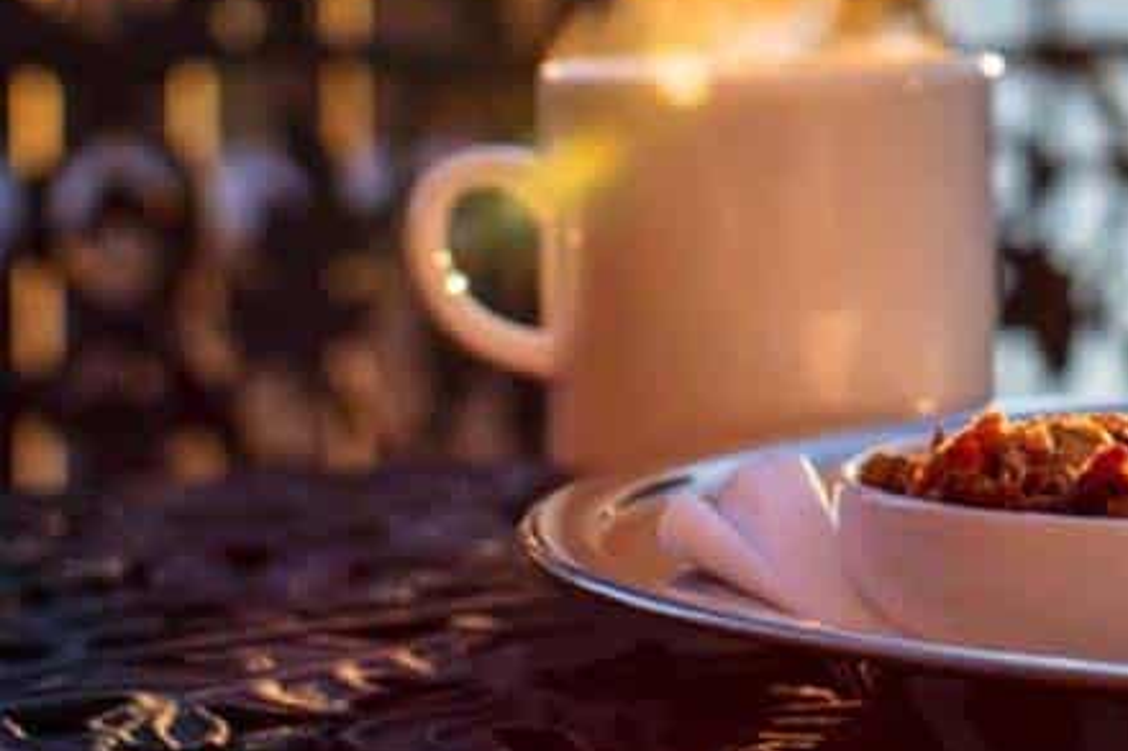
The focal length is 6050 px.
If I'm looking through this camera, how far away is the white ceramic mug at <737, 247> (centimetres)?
118.3cm or so.
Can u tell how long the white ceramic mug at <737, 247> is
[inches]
It's about 4.5in long.
